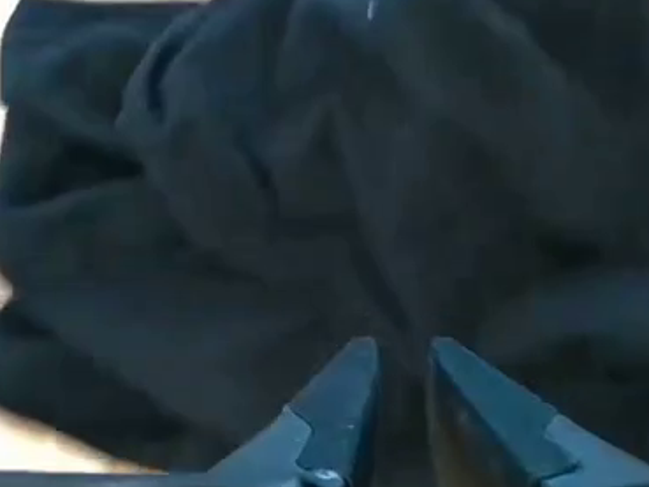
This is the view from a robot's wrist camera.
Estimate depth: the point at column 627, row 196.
22.8 cm.
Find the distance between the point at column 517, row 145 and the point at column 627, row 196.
5.0 cm.
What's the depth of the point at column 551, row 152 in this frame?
22.4 cm.
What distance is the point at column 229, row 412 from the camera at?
25.0 cm.
